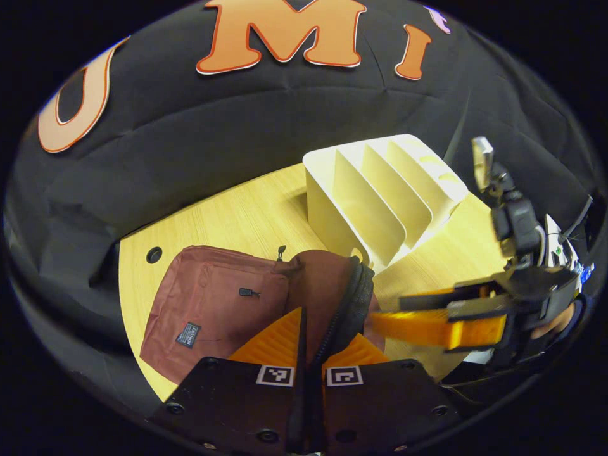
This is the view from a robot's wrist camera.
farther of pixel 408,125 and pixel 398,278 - pixel 408,125
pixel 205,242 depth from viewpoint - 449 mm
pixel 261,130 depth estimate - 401 mm
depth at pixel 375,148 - 417 mm
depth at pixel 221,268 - 343 mm
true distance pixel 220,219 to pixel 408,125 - 755 mm
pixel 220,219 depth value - 494 mm
